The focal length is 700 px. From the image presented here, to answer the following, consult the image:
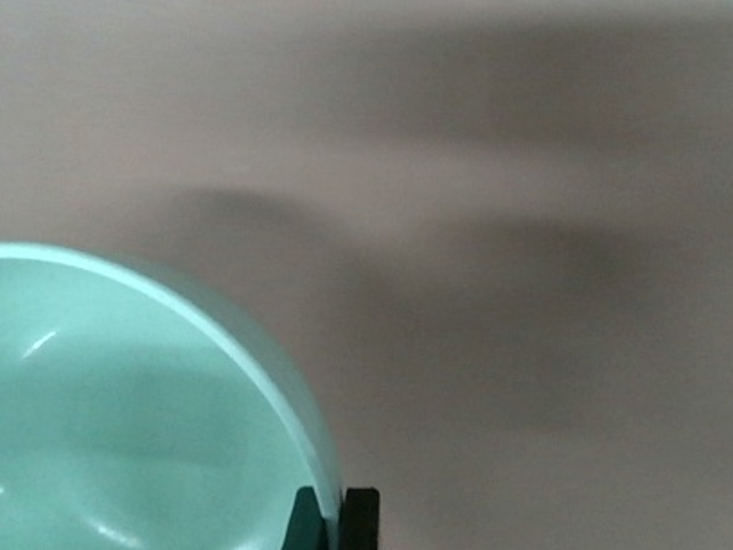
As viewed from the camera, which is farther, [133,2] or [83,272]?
[133,2]

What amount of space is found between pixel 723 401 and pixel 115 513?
0.176 m

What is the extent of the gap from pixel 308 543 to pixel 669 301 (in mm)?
114

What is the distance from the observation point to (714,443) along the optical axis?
191 mm

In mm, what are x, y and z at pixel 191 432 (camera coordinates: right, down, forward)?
(-51, 46, 204)

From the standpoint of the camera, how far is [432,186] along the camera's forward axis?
203 mm

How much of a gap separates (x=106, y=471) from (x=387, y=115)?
0.132 meters

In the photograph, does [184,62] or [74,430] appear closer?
[74,430]

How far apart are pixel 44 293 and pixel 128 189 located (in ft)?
0.285

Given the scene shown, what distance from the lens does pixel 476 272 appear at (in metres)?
0.205

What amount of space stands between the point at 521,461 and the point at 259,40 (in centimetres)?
15.4

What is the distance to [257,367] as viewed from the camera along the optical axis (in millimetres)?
138

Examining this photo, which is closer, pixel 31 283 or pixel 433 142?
pixel 31 283

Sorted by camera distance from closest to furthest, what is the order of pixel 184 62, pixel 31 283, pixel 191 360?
pixel 31 283
pixel 191 360
pixel 184 62

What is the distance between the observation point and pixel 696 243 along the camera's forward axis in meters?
0.178

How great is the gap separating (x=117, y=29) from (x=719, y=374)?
0.705ft

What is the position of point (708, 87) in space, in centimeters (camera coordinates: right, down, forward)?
(8.3, -4.6, 16.6)

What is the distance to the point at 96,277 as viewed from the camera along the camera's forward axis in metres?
0.177

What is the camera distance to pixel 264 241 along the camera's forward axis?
0.235 m

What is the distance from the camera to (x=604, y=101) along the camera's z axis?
0.580ft

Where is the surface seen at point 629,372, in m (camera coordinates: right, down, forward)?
(0.074, 0.028, 0.194)

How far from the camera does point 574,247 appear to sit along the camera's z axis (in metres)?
0.191

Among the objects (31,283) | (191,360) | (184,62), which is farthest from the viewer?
(184,62)
